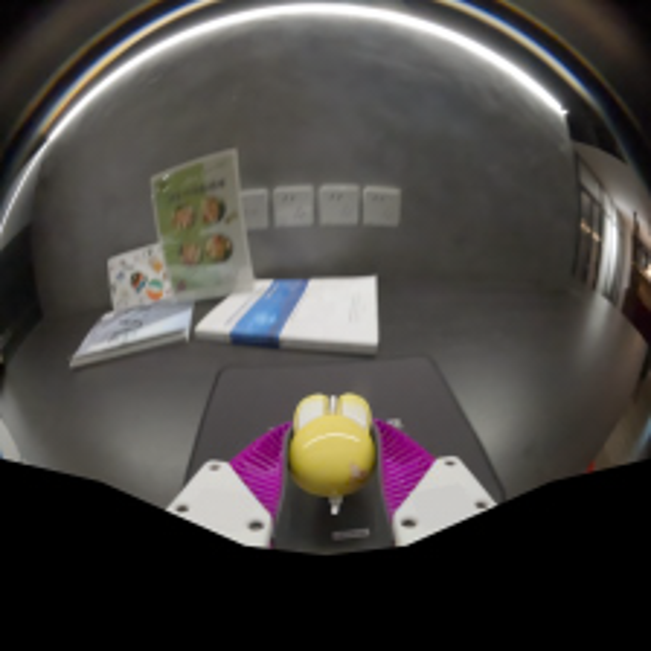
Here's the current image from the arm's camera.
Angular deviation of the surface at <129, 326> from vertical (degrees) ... 89
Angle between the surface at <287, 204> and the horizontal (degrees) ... 90
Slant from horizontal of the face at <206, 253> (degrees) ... 89
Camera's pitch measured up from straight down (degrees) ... 60
